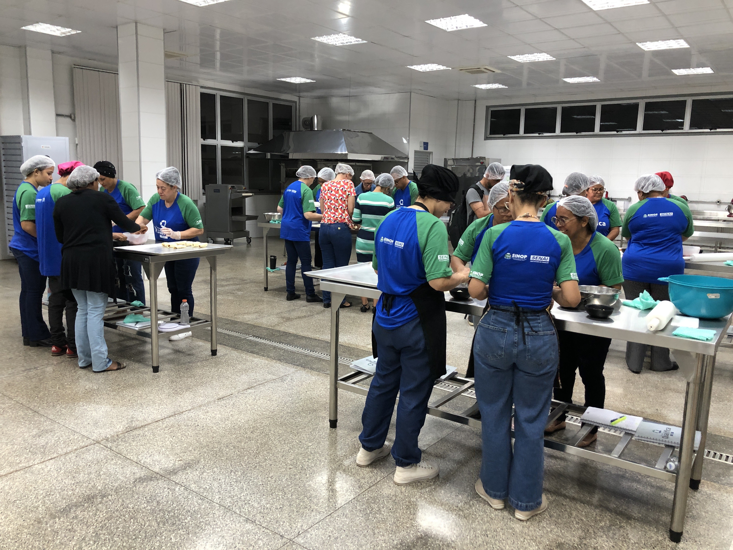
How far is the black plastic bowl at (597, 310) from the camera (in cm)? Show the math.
Opposite edges: (584, 307), (613, 310)
Physical size ≈ 12.4 cm
Apparent size = sqrt((613 - 584)^2 + (310 - 307)^2) = 29 px
Focal length ≈ 560 px
Depth = focal length * physical size / apparent size = 560 * 12.4 / 29 = 239.4 cm
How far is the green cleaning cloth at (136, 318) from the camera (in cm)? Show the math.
Opposite edges: (123, 321), (150, 318)
Physical size ≈ 21.3 cm
Apparent size = sqrt((150 - 123)^2 + (321 - 318)^2) = 27 px
Depth = focal length * physical size / apparent size = 560 * 21.3 / 27 = 441.8 cm
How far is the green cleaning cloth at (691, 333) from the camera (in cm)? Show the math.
Opposite edges: (672, 332), (713, 336)
Physical size ≈ 16.2 cm
Apparent size = sqrt((713 - 672)^2 + (336 - 332)^2) = 41 px
Depth = focal length * physical size / apparent size = 560 * 16.2 / 41 = 221.3 cm
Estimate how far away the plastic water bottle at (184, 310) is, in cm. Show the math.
Opposite edges: (184, 298), (184, 324)
Physical size ≈ 20.9 cm
Apparent size = 324 - 298 = 26 px
Depth = focal length * physical size / apparent size = 560 * 20.9 / 26 = 450.2 cm
